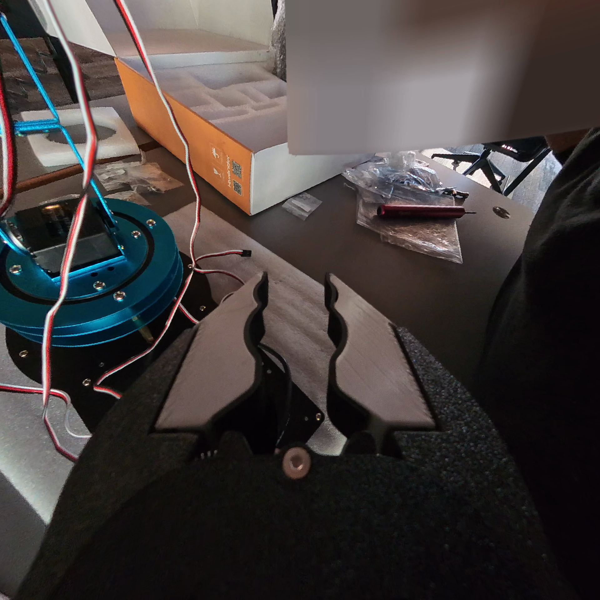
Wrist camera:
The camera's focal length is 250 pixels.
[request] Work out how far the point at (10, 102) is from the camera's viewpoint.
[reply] About 60.9 in.
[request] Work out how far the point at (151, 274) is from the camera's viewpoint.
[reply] About 7.0 in.
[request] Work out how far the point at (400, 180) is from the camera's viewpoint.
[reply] About 17.8 in.
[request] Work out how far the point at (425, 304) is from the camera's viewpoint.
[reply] About 12.7 in.
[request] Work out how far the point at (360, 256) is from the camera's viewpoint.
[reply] About 13.7 in.
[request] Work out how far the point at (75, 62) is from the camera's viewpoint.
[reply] About 3.4 in.
